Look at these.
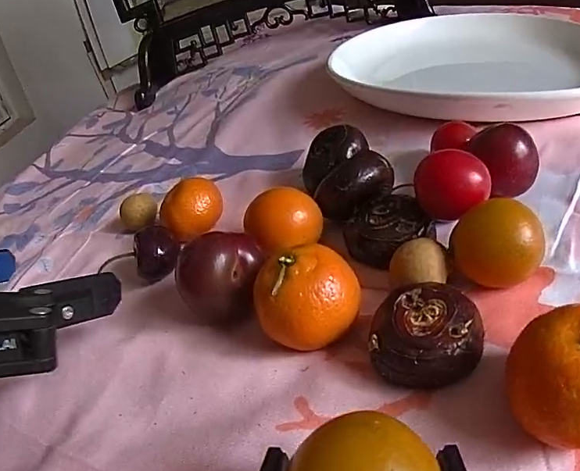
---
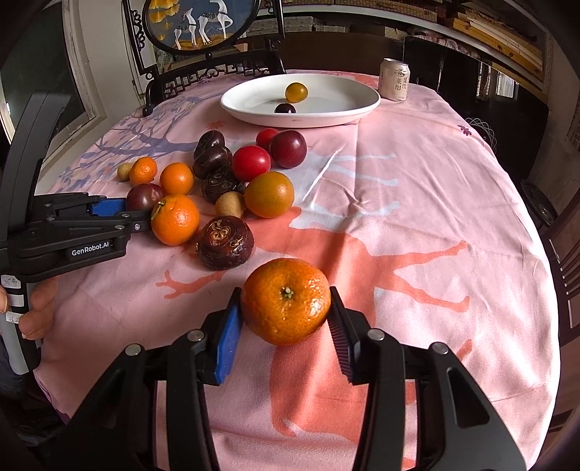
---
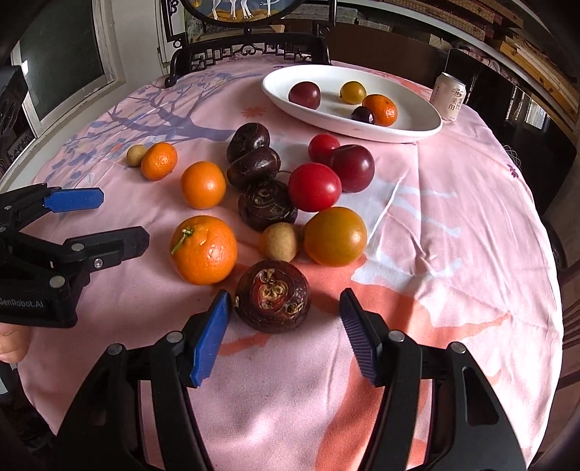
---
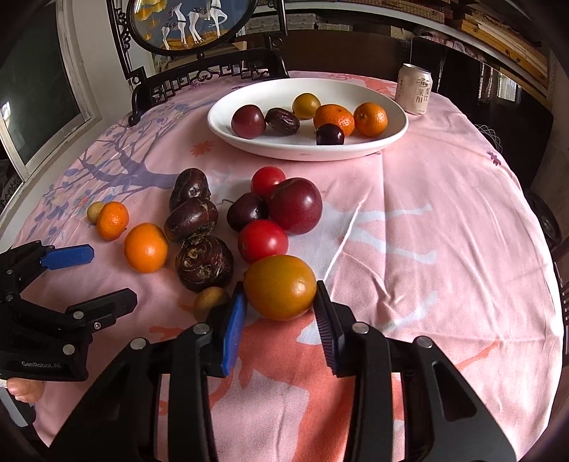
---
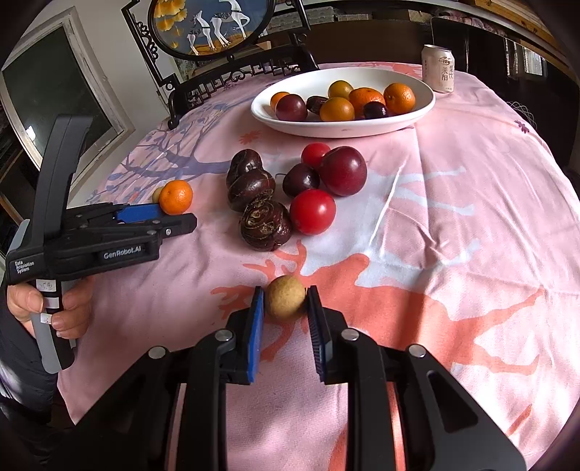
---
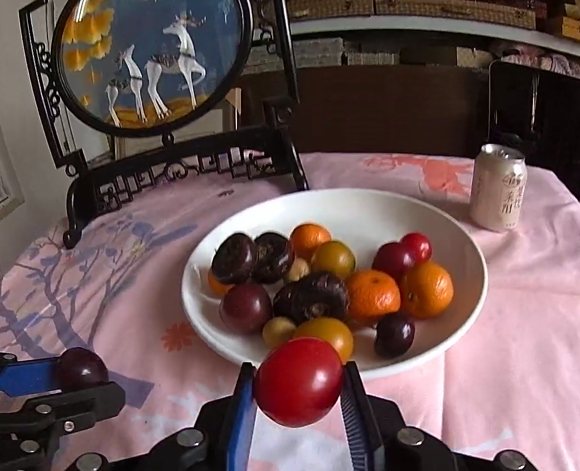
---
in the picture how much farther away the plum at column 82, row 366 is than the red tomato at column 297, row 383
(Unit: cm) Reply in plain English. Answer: Just about 3.3 centimetres.
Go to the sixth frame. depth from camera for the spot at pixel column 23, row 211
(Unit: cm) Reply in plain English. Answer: About 106.9 centimetres.
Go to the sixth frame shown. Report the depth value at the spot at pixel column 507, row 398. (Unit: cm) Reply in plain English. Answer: Roughly 17.3 centimetres from the viewpoint.
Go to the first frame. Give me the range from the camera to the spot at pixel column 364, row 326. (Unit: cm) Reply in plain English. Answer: Depth: 18.6 centimetres.
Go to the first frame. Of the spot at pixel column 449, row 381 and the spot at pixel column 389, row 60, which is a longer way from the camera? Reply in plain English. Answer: The spot at pixel column 389, row 60 is the farther one.
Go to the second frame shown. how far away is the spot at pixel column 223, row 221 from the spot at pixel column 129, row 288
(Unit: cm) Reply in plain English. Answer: Around 9.7 centimetres, point to point.
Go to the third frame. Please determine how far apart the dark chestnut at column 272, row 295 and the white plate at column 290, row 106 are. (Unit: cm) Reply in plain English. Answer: Somewhere around 18.9 centimetres.
